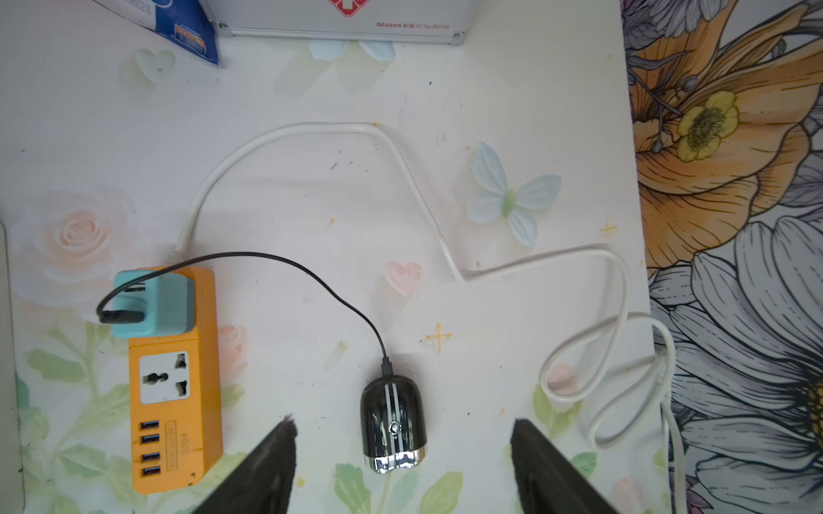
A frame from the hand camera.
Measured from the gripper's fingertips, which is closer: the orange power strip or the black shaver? the black shaver
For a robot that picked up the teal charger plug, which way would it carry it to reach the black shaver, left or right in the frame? right
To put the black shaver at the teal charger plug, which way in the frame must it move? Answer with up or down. up
